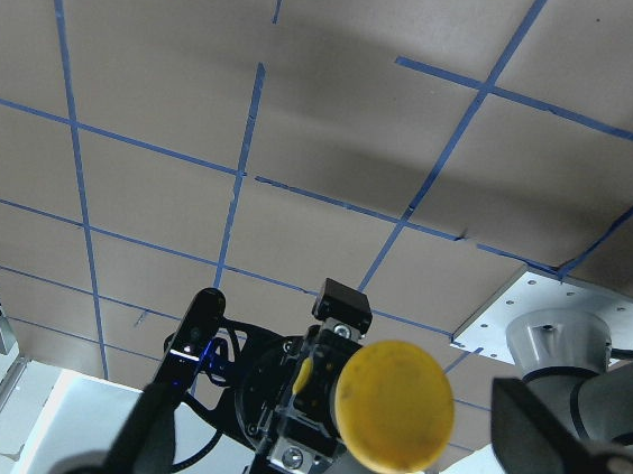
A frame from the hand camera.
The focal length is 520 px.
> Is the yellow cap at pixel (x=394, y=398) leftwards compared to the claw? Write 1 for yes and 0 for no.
0
